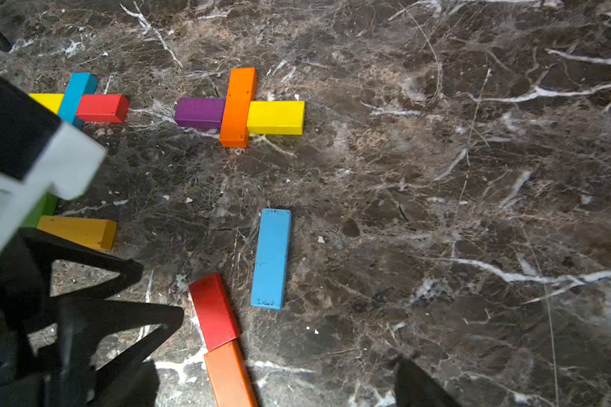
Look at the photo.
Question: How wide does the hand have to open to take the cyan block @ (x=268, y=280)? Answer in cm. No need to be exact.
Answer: Roughly 3cm.

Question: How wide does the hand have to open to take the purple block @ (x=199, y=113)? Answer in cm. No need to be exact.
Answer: Roughly 3cm.

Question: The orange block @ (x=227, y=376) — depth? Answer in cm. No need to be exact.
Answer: Roughly 22cm.

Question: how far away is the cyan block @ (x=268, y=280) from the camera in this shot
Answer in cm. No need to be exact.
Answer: Roughly 24cm.

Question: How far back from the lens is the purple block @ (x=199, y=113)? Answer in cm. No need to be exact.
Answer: Roughly 30cm.

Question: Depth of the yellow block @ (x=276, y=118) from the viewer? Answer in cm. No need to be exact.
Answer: Roughly 28cm.

